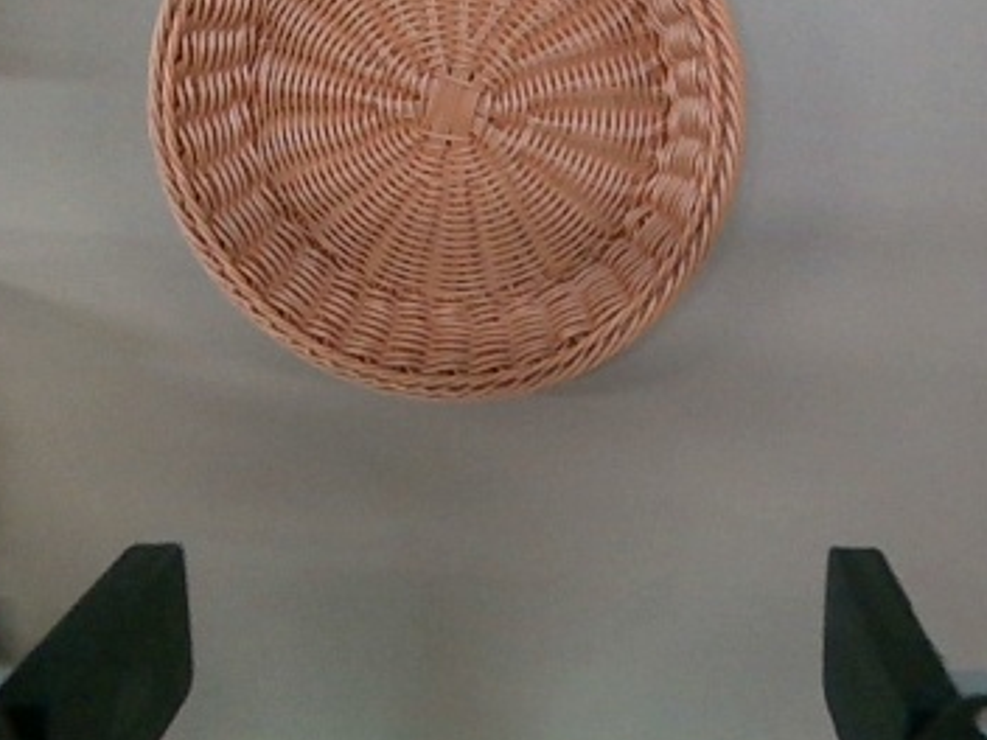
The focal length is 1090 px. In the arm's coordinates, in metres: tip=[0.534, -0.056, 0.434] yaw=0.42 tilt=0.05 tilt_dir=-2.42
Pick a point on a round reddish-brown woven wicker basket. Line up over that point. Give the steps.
Round reddish-brown woven wicker basket: pixel (450, 82)
Where the gripper would land: (605, 172)
Error right in the picture ~ -0.080 m
Error up in the picture ~ 0.048 m
Picture right, in the arm's axes = (cos(yaw), sin(yaw)) = (cos(0.42), sin(0.42)) = (0.913, 0.408)
Picture up, in the arm's axes = (-sin(yaw), cos(yaw)) = (-0.408, 0.913)
Move = error right * picture right + error up * picture up = -0.080 * (0.913, 0.408) + 0.048 * (-0.408, 0.913) = (-0.093, 0.011) m
New position = tip + move = (0.534, -0.056) + (-0.093, 0.011) = (0.441, -0.045) m
Length of the move = sqrt((-0.093)**2 + 0.011**2) = 0.094 m
Lined up before the move (within 0.02 m)? 0.094 >= 0.02, so no
